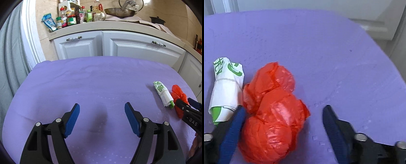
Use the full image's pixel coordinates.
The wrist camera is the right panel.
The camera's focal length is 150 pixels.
(1) Measure how far the purple-covered bench seen at 357,64 and point 241,29 are from each other.
(A) 137.9 cm (B) 37.2 cm (C) 71.6 cm (D) 19.3 cm
Solution: D
(2) Measure how far point 239,47 and point 393,3 are from each other.
(A) 28.3 cm (B) 86.1 cm (C) 41.0 cm (D) 59.4 cm
Solution: D
(3) Measure how far point 255,23 and point 360,28 are from each other.
(A) 9.3 cm (B) 4.3 cm (C) 43.6 cm (D) 20.1 cm
Solution: D
(4) Measure how far point 319,24 and point 361,95 are from each other.
(A) 7.3 cm (B) 15.2 cm
Solution: B
